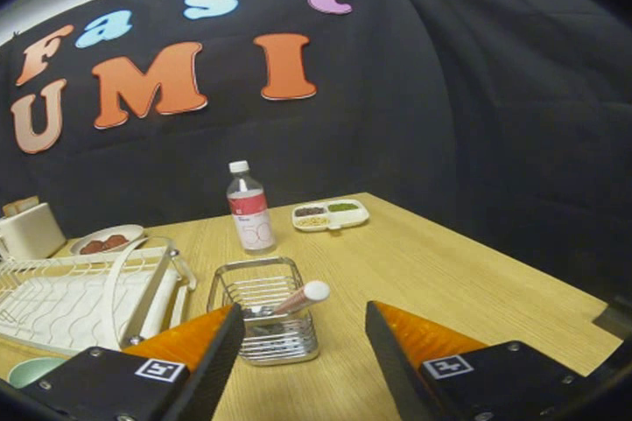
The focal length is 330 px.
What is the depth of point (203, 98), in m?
0.703
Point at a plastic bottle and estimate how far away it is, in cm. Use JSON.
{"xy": [247, 191], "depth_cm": 51.2}
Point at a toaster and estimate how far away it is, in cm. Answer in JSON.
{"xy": [25, 235], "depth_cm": 56.5}
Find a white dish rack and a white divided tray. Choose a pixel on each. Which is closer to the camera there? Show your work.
White dish rack: pixel (67, 305), depth: about 38.6 cm
White divided tray: pixel (333, 219), depth: about 57.3 cm
Comparison: 38.6 < 57.3
Answer: white dish rack
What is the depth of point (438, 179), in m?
0.806
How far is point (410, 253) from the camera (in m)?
0.429
